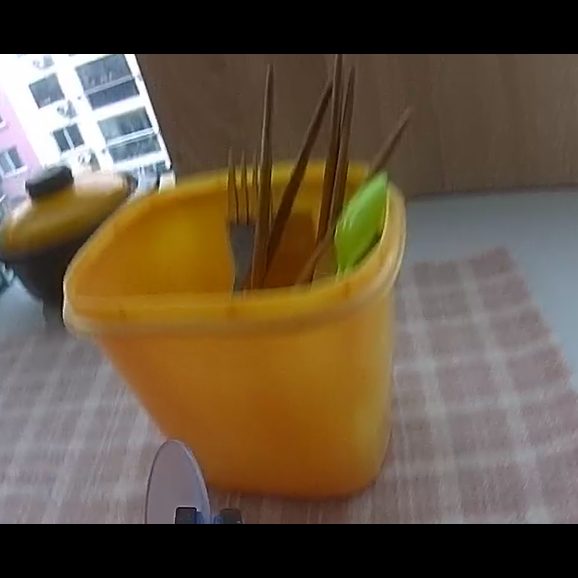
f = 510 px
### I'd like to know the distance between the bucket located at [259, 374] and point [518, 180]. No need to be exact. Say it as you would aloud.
seventeen inches

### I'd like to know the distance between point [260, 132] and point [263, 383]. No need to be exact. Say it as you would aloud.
fourteen inches

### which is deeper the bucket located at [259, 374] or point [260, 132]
point [260, 132]

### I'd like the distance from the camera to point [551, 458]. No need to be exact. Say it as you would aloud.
ten inches

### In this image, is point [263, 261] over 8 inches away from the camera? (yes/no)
yes

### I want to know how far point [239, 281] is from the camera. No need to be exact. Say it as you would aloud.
eleven inches

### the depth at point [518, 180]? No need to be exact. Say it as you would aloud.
twenty inches

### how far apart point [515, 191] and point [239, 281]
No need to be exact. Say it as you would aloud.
fourteen inches

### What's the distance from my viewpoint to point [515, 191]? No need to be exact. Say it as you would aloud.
twenty inches

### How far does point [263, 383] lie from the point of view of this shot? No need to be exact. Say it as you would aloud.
eight inches

